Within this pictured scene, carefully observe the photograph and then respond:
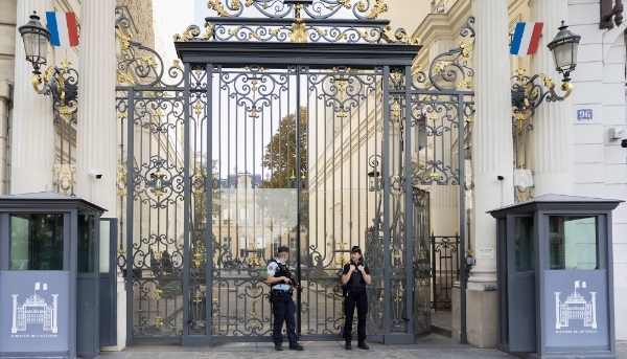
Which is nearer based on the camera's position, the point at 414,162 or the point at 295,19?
the point at 295,19

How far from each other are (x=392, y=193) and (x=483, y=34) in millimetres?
3053

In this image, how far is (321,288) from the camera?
12.5 metres

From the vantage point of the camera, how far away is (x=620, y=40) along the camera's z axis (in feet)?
43.8

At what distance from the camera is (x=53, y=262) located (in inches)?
405

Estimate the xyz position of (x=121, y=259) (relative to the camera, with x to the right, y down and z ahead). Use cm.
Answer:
(-305, 126, 1209)

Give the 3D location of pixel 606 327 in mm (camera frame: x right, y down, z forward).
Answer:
(4024, 2023, 10438)

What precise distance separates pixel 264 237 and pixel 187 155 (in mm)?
1820

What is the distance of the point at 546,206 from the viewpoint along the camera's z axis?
10492 mm

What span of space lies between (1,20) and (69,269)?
4.41 metres

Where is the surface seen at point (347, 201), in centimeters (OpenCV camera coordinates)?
(62, 40, 1378)

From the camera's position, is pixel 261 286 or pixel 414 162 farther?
pixel 414 162

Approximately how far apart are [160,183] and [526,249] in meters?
5.78

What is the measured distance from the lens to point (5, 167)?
463 inches

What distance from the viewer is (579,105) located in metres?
13.1

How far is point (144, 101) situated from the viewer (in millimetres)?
12484

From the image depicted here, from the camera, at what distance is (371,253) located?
41.5 feet

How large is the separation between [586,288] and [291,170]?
211 inches

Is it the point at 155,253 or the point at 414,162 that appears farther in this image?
the point at 414,162

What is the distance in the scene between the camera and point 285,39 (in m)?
12.7

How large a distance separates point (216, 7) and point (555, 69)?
5621 millimetres
